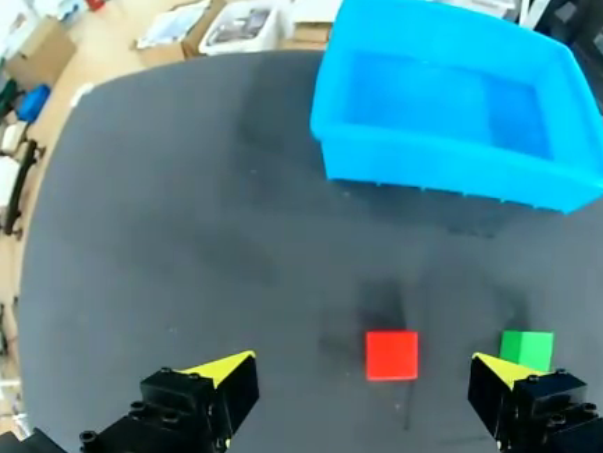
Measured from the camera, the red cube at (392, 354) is 154 millimeters away.
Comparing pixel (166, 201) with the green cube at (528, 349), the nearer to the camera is the green cube at (528, 349).
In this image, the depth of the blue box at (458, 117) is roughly 223 millimeters.
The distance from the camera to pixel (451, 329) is 177 millimeters.
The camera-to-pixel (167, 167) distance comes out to 246 millimeters.
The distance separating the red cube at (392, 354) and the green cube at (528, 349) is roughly 96 millimeters.
